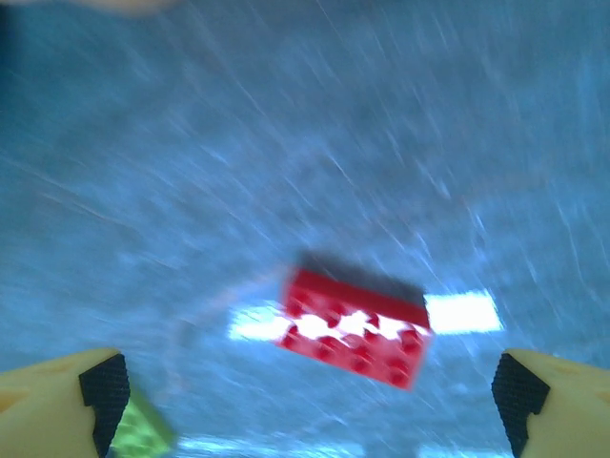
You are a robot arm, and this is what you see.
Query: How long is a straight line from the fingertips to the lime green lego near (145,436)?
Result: Around 173 millimetres, I'd say.
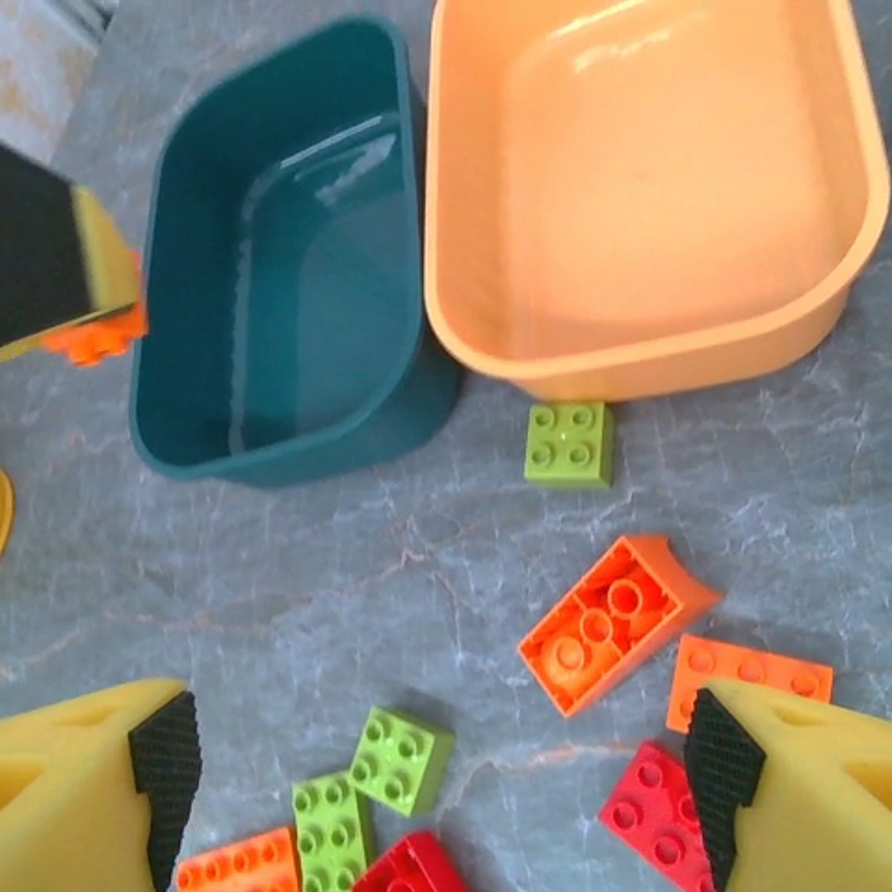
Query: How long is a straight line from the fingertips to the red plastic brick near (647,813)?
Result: Around 186 millimetres, I'd say.
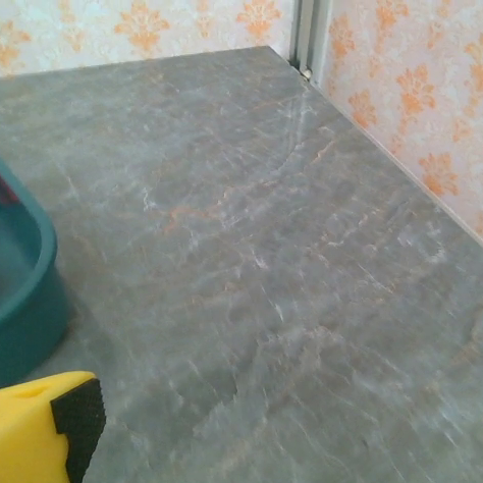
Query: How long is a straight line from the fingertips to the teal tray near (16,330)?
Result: Around 156 millimetres, I'd say.
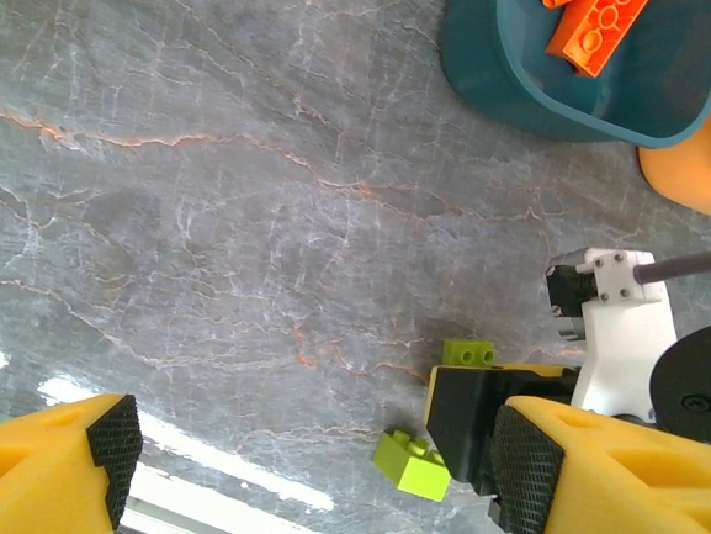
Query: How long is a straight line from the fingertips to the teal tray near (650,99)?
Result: Around 328 millimetres, I'd say.
